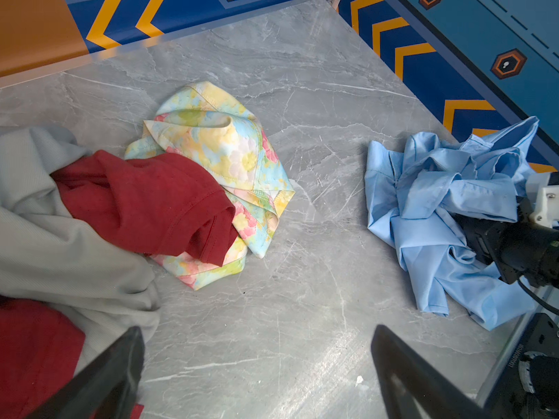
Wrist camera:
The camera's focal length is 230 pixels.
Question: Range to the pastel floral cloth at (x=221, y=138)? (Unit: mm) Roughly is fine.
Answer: 244 millimeters

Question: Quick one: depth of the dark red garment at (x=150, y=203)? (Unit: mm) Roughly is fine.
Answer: 199 millimeters

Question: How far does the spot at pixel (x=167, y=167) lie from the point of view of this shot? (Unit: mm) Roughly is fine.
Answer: 218 millimeters

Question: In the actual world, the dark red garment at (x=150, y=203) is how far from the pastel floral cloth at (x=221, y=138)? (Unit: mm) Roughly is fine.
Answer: 96 millimeters

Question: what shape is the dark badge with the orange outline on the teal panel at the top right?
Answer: hexagon

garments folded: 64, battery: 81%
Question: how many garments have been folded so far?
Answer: 64 garments

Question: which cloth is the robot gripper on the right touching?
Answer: the light blue one

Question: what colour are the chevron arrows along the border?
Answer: yellow-orange

